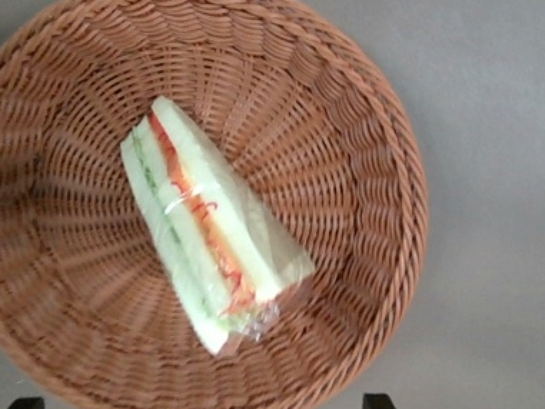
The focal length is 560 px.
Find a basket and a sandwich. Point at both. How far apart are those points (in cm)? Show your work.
Basket: at (7, 120), depth ≈ 33.6 cm
Sandwich: at (210, 226), depth ≈ 28.5 cm
Offset in the image plane ≈ 14.4 cm
Depth offset = 33.6 - 28.5 = 5.1 cm
Distance = √(offset in the image plane² + depth offset²) = √(14.4² + 5.1²) = 15.3 cm
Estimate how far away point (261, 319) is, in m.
0.271
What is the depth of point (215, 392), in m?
0.381
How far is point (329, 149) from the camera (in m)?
0.365
